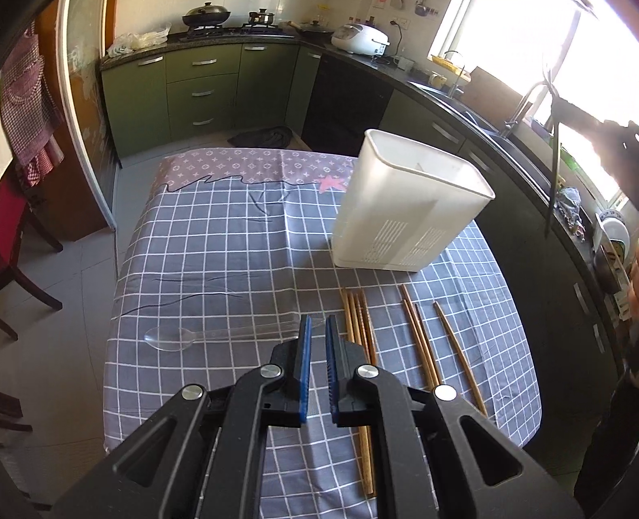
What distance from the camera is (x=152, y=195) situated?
1.016 ft

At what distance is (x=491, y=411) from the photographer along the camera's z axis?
8.98 inches

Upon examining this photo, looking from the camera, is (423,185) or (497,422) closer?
(423,185)

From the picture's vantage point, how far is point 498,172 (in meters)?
0.64

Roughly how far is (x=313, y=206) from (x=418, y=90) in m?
0.85

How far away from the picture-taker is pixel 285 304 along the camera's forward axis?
261mm

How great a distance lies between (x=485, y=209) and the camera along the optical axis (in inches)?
28.81

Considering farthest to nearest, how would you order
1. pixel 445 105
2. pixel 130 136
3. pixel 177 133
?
pixel 177 133, pixel 130 136, pixel 445 105

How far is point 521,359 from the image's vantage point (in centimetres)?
28.4

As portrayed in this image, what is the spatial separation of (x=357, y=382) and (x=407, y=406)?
0.065 feet

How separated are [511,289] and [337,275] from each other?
0.81 metres

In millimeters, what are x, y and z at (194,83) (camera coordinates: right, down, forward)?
(-749, -1067, 1082)

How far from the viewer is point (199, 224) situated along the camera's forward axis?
0.29 metres

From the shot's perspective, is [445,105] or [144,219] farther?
[445,105]

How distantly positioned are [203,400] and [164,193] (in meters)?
0.34

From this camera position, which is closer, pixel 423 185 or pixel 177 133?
pixel 423 185

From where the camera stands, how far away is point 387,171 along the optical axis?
180 mm

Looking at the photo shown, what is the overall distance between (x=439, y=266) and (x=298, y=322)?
0.23m

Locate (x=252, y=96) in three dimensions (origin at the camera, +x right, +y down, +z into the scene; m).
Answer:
(-0.454, -1.111, 1.393)

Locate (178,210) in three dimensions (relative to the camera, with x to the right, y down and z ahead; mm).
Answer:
(-193, -68, 298)

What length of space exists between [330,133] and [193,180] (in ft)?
3.97

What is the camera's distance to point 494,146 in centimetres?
63.1

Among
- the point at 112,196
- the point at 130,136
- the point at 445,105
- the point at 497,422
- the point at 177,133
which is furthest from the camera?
the point at 177,133
